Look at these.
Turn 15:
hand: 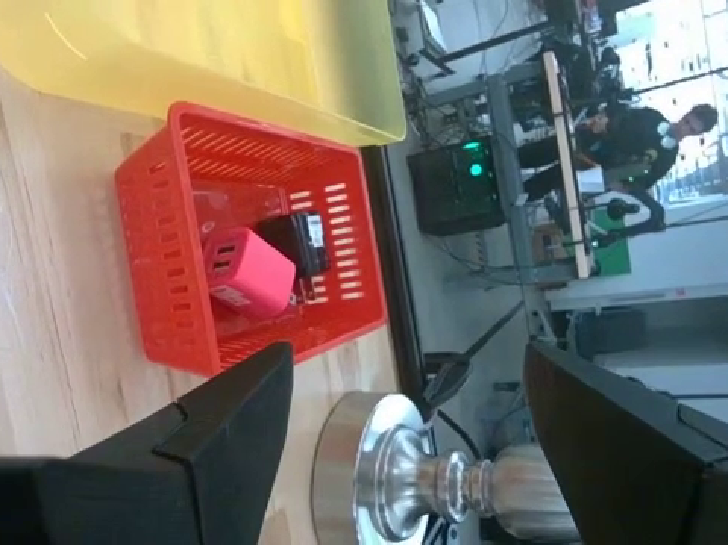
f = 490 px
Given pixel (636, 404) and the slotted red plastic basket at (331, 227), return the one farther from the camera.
slotted red plastic basket at (331, 227)
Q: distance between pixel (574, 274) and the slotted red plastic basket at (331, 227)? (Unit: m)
2.68
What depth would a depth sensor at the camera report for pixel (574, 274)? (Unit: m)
2.72
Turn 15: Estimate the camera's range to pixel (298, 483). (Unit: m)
0.31
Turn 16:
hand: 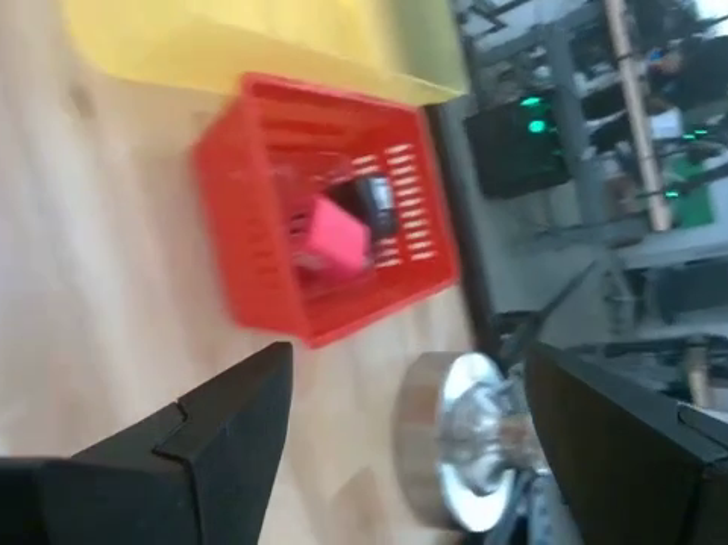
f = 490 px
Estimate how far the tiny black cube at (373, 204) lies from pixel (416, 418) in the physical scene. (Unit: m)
0.15
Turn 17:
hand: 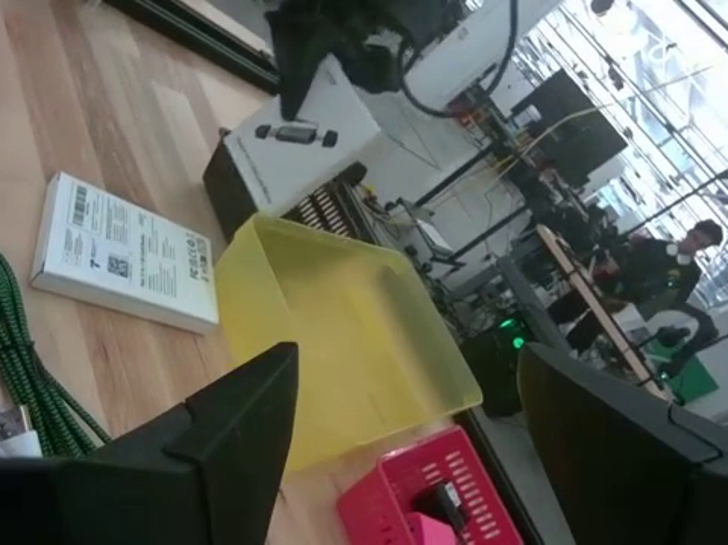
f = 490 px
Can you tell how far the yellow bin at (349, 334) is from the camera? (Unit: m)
0.51
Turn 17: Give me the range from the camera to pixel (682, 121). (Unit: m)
3.30
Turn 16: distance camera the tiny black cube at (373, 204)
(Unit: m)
0.29
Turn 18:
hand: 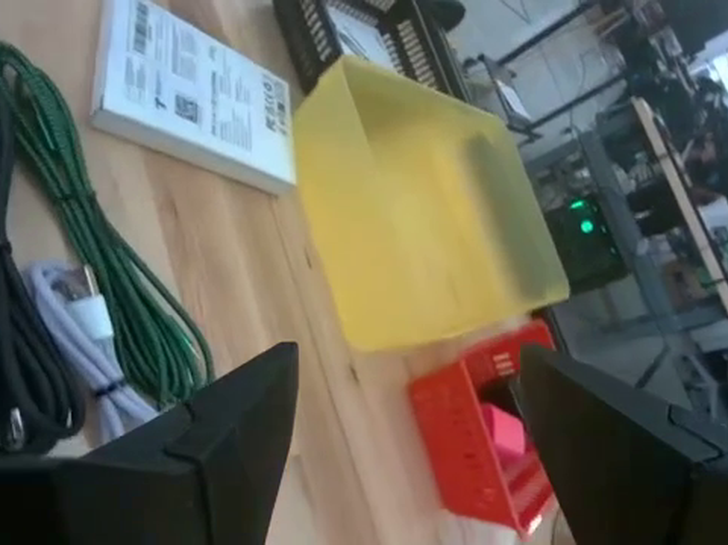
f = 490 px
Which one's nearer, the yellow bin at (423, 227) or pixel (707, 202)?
yellow bin at (423, 227)
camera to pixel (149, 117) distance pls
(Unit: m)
0.24
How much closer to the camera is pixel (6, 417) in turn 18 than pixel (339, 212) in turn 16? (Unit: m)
0.10
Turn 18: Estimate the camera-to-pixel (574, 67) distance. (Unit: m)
2.98
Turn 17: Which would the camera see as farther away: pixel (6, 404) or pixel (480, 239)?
pixel (480, 239)
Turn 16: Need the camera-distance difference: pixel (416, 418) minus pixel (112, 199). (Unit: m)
0.13
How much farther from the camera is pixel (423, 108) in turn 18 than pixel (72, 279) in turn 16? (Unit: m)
0.21
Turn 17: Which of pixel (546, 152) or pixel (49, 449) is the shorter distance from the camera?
pixel (49, 449)
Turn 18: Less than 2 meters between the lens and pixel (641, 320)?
nope
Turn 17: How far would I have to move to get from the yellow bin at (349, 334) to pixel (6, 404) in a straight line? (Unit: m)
0.32
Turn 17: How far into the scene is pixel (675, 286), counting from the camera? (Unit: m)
2.78
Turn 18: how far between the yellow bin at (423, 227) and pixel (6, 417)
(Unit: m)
0.34
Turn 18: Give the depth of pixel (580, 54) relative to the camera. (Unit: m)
2.93
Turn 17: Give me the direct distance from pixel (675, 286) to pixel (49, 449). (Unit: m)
3.19
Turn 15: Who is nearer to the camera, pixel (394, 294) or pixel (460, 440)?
pixel (394, 294)
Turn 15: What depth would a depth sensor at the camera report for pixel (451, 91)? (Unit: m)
2.97
